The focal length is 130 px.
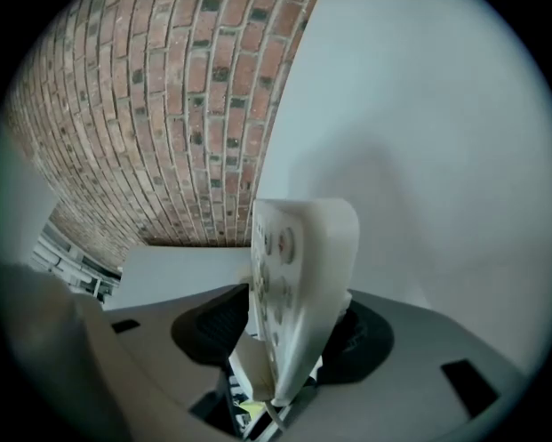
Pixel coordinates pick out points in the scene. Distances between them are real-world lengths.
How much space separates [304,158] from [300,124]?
73mm

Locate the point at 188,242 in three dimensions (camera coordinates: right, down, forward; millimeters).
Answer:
(-556, 136, 772)

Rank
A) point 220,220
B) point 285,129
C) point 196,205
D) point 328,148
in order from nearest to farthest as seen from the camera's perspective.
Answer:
point 328,148 < point 285,129 < point 196,205 < point 220,220

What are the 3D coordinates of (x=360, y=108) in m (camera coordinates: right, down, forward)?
(0.083, -0.112, 0.097)

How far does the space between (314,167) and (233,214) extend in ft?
1.75

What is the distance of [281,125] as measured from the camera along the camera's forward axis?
0.29 meters

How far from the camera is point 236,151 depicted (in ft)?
1.31

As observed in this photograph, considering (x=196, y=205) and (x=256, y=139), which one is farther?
(x=196, y=205)

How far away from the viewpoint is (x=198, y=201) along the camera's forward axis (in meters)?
0.53

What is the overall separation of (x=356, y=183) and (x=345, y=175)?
18 millimetres

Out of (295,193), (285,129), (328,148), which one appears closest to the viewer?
(328,148)

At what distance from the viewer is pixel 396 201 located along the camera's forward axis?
80mm

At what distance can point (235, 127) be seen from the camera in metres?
0.34

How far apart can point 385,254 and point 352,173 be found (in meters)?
0.08

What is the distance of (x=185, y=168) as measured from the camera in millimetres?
402

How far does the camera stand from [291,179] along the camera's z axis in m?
0.25

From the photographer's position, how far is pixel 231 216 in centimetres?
65.2

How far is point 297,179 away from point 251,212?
1.479 ft

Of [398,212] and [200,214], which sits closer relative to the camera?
[398,212]

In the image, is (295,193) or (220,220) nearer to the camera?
(295,193)

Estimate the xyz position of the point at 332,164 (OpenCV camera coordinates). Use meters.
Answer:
(0.067, -0.067, 0.145)

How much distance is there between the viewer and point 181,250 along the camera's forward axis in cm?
66.8

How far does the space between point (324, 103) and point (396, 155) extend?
0.436ft
